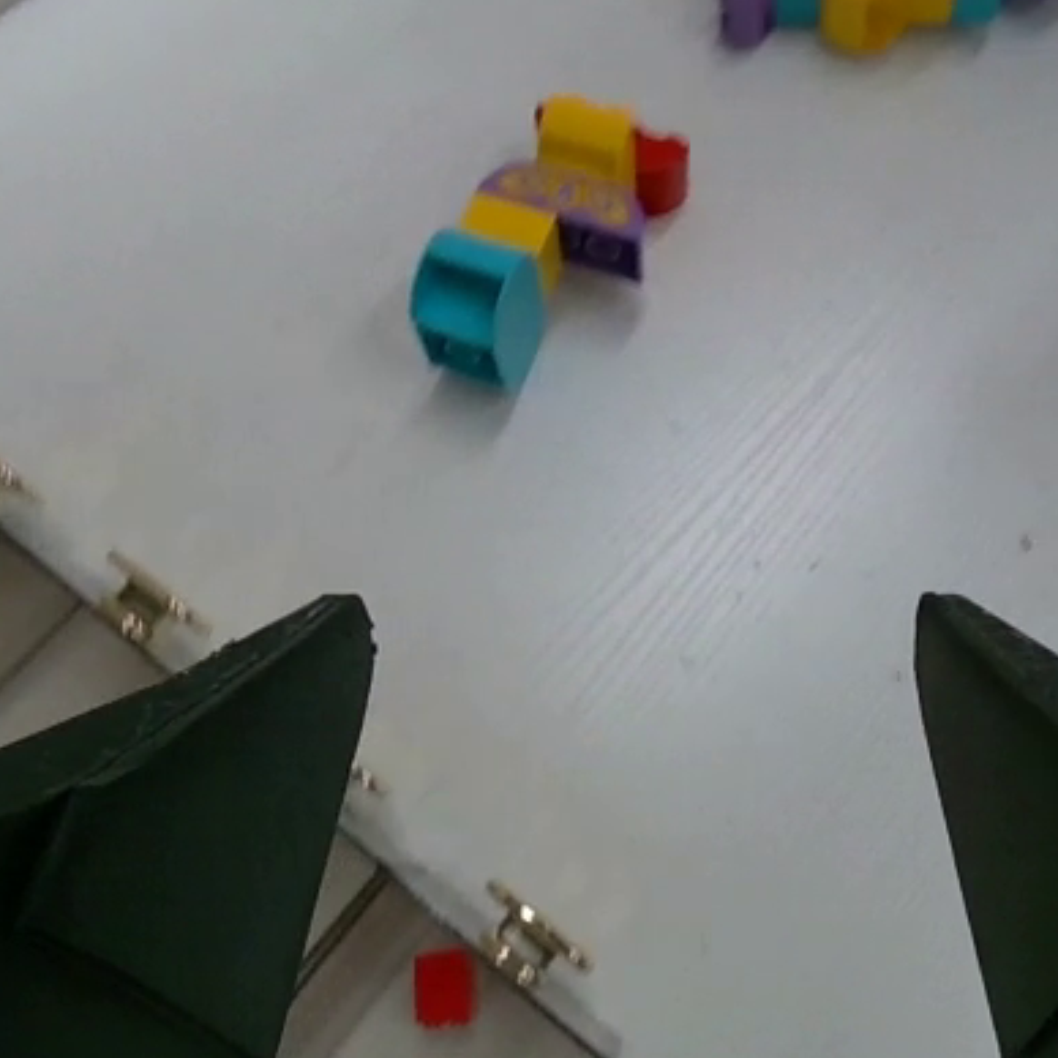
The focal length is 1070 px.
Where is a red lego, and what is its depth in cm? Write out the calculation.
Location: (445, 988)
Opposite edges: (445, 950), (445, 1026)
Apparent size = 1026 − 950 = 76 px
True size ≈ 2.2 cm
Distance = focal length × true size ÷ apparent size = 1070 × 2.2 ÷ 76 = 31.0 cm
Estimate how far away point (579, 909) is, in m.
0.344
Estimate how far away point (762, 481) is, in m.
0.398
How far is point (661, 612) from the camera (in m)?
0.380
